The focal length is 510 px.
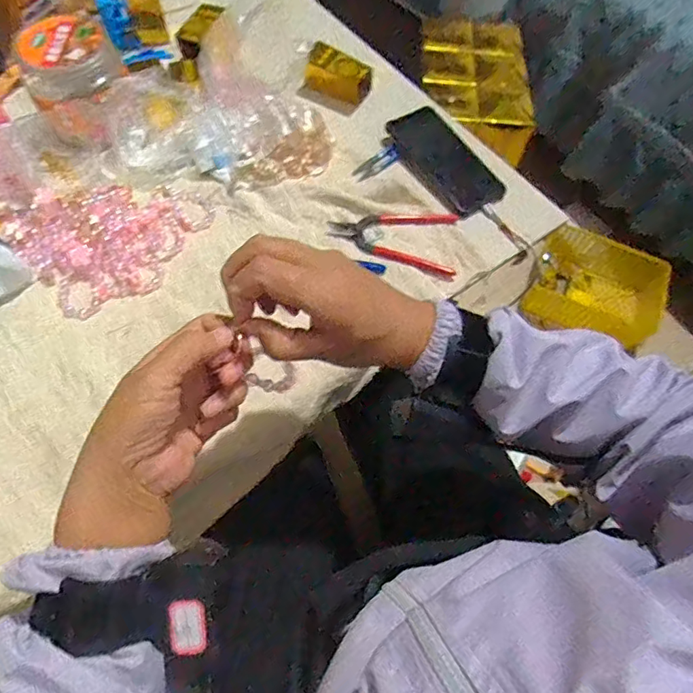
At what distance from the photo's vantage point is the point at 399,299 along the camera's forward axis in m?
0.356

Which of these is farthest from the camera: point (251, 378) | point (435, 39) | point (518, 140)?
point (435, 39)

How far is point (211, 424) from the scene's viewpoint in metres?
0.350

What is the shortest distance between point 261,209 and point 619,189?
1026mm

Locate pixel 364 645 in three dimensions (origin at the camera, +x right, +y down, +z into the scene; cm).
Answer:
(1.1, 17.5, 29.7)

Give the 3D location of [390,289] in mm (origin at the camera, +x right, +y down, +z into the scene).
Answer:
(31, -40, 360)

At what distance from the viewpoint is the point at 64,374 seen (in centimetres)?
47.8

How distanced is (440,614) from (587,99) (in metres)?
1.215

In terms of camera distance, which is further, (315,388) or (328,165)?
(328,165)

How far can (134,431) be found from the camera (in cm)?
28.3

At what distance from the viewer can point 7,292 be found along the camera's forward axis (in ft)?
1.659

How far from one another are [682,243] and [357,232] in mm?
1002

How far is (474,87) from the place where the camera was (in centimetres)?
90.9

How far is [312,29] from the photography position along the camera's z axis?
0.777m

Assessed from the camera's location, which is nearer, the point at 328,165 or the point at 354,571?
the point at 354,571

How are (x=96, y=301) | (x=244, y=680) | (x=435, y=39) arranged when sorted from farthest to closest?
(x=435, y=39) > (x=96, y=301) > (x=244, y=680)

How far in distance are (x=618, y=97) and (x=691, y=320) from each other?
0.600 meters

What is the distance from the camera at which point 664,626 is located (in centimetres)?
15.9

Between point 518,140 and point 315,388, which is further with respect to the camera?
point 518,140

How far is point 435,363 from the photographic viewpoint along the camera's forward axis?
1.153 ft

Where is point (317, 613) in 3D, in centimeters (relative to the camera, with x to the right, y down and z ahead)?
(-2.5, 23.0, 43.7)

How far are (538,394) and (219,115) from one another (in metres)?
0.472

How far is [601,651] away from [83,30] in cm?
70.2
